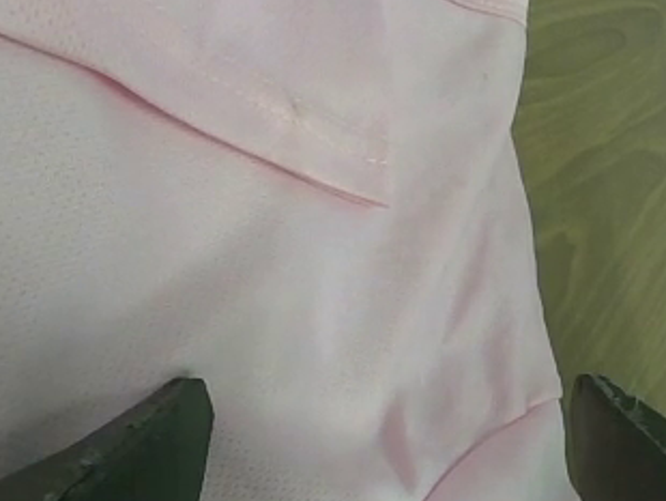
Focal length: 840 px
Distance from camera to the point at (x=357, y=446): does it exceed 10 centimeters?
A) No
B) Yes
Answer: B)
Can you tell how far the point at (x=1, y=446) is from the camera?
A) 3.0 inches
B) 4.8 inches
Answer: B)
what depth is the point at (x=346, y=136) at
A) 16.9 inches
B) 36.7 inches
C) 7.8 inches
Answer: C)
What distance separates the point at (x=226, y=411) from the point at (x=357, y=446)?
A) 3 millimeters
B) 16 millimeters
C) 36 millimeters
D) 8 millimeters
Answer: C)
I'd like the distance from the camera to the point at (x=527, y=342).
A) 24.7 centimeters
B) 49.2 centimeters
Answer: A)
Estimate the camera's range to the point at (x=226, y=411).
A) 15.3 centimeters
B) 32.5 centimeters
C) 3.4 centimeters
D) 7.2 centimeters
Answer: A)
